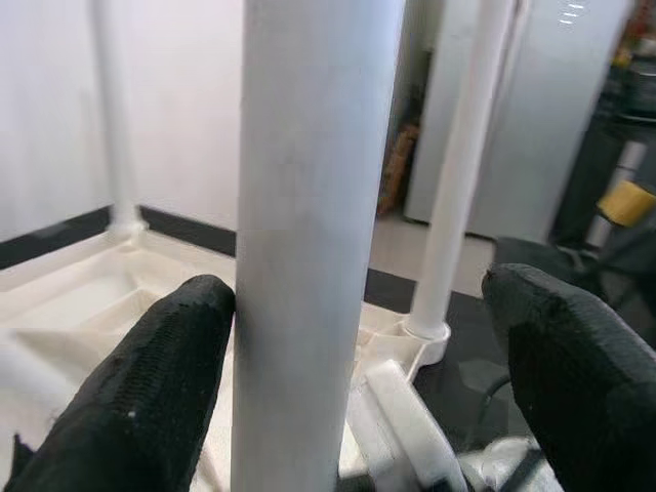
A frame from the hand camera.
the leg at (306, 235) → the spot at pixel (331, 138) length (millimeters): 18
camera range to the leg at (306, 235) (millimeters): 79
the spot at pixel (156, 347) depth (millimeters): 65
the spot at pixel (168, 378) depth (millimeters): 62
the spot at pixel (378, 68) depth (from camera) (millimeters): 75
